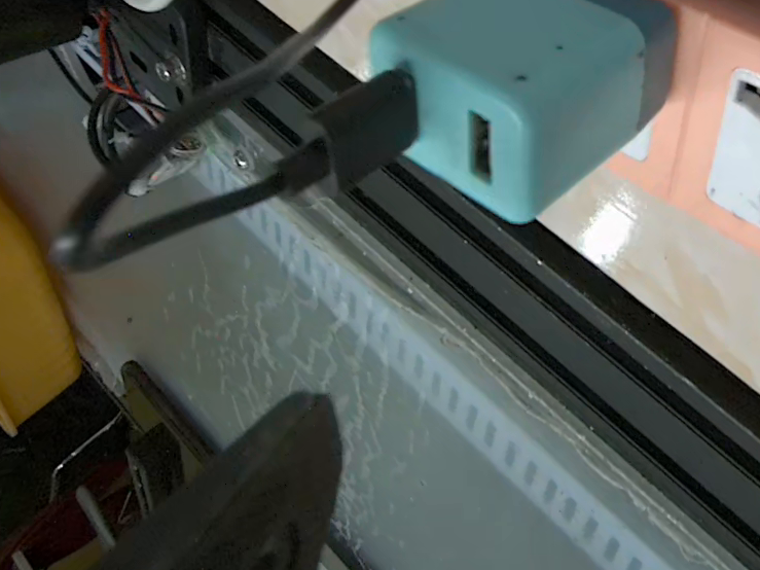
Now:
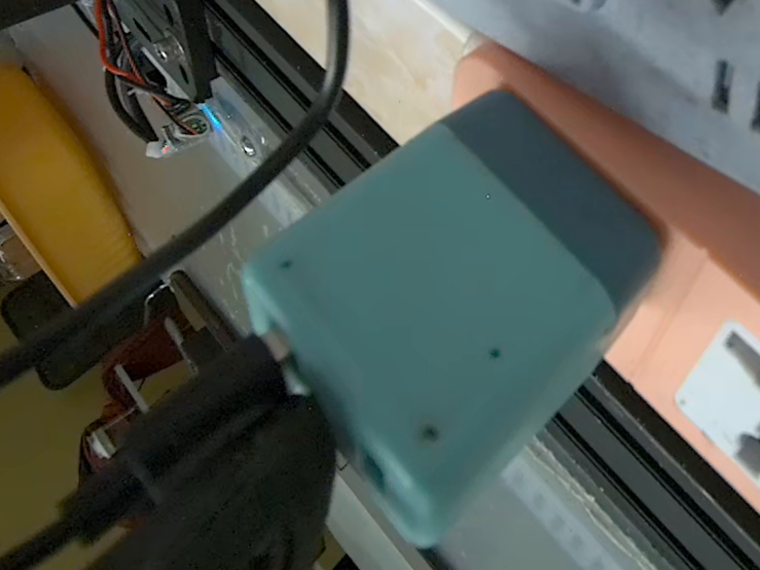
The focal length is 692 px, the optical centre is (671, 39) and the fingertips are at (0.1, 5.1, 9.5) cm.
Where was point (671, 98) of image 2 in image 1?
out of view
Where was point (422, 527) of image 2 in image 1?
[518, 174]
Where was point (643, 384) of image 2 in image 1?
[674, 202]
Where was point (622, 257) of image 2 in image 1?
[648, 14]
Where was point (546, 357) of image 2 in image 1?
[599, 63]
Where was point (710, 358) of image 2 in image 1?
[727, 123]
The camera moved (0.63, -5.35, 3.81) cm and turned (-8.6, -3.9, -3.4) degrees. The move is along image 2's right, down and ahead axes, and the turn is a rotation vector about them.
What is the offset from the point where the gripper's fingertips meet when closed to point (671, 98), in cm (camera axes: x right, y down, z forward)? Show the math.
Match in image 1: out of view, so can't triangulate
Depth: about 10.1 cm
Right of the camera = (x - centre x) * depth / focal length = (671 - 671) * 10.1 / 692 = 0.0 cm
Down from the camera = (y - centre y) * depth / focal length = (98 - 39) * 10.1 / 692 = 0.9 cm
Offset = (right, down, depth) - fingertips = (0.0, 0.9, 10.1) - (0.1, 5.1, 9.5) = (-0.1, -4.2, 0.6) cm
Is that point where the fingertips would close? no
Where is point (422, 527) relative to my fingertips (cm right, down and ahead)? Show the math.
Match in image 1: (518, 174)
Lens distortion: small
With the camera's turn undone = (518, 174) rotated by (8.6, 3.9, 3.4) degrees = (564, 60)
Disparity in y = 60 - 527 = -467 px
Pixels from centre = 60 - 39 = 21 px
Depth = (focal length * move down - pixels from centre * move ahead) / disparity = (692 * (-5.35) - 21 * 3.81) / (-467) = (-3702.2 - 80.01) / (-467) = -3782.21 / (-467) = 8.1 cm
Right of the camera: about -2.9 cm
Down from the camera: about 5.3 cm
Offset = (right, down, depth) - fingertips = (-2.9, 5.3, 8.1) - (0.1, 5.1, 9.5) = (-3.0, 0.2, -1.4) cm
Is that point where the fingertips would close? maybe
